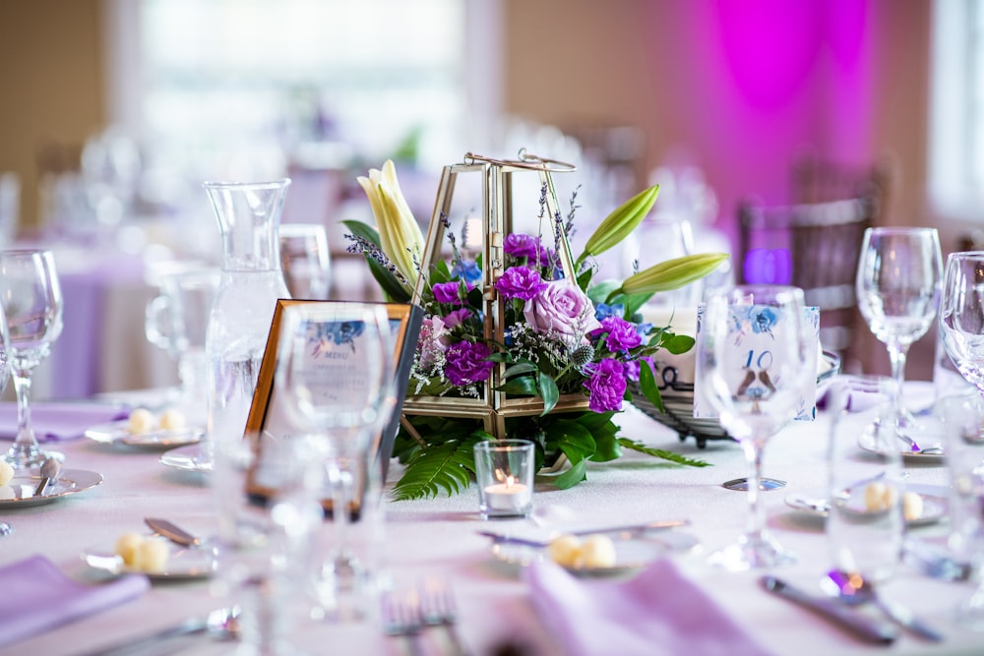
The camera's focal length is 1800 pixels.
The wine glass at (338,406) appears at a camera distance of 1.286 m.
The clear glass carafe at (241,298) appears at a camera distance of 1.601 m.
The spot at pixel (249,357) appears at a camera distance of 1.598 m.
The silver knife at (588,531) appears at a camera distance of 1.401 m.
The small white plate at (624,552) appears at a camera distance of 1.361 m.
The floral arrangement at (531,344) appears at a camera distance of 1.530 m.
